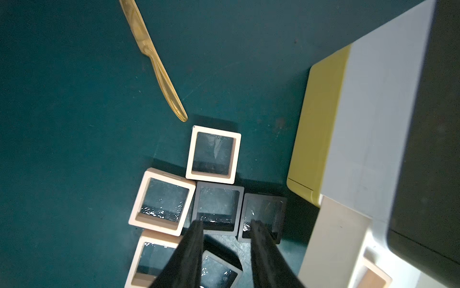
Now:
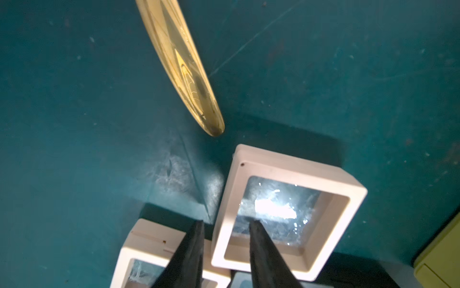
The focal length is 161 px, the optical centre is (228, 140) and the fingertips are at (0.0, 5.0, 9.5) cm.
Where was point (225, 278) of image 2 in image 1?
[192, 185]
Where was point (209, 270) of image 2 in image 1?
[185, 181]
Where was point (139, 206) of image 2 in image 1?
[150, 160]
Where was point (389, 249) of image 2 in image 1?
[273, 175]
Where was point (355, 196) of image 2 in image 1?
[238, 138]
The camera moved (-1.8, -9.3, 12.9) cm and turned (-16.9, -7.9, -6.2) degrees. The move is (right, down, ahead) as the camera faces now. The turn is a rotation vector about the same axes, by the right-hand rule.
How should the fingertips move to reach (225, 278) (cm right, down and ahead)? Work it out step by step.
In image 1: (192, 185)
Lens distortion: small
Corrected for the turn = (192, 185) rotated by (16.9, 7.9, 6.2) degrees = (214, 133)
Disparity in y = 133 − 278 = -145 px
Pixels from centre = 133 − 140 = -7 px
Depth = (focal length × move down − pixels from centre × move ahead) ÷ disparity = (161 × (-9.3) − (-7) × 12.9) ÷ (-145) = (-1497.3 − (-90.3)) ÷ (-145) = -1407 ÷ (-145) = 9.7 cm
Right of the camera ≈ -0.2 cm
Down from the camera ≈ 7.8 cm
Offset = (right, down, depth) − fingertips = (-0.2, 7.8, 9.7) − (0.0, 5.0, 9.5) = (-0.2, 2.8, 0.2) cm
Between the fingers? no
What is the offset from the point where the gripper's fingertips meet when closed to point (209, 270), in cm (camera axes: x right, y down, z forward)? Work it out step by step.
In image 1: (185, 181)
Lens distortion: small
Corrected for the turn = (185, 181) rotated by (16.9, 7.9, 6.2) degrees = (208, 129)
Disparity in y = 129 − 270 = -141 px
Pixels from centre = 129 − 140 = -11 px
Depth = (focal length × move down − pixels from centre × move ahead) ÷ disparity = (161 × (-9.3) − (-11) × 12.9) ÷ (-141) = (-1497.3 − (-141.9)) ÷ (-141) = -1355.4 ÷ (-141) = 9.6 cm
Right of the camera ≈ -1.1 cm
Down from the camera ≈ 7.3 cm
Offset = (right, down, depth) − fingertips = (-1.1, 7.3, 9.6) − (0.0, 5.0, 9.5) = (-1.1, 2.3, 0.1) cm
Between the fingers? no
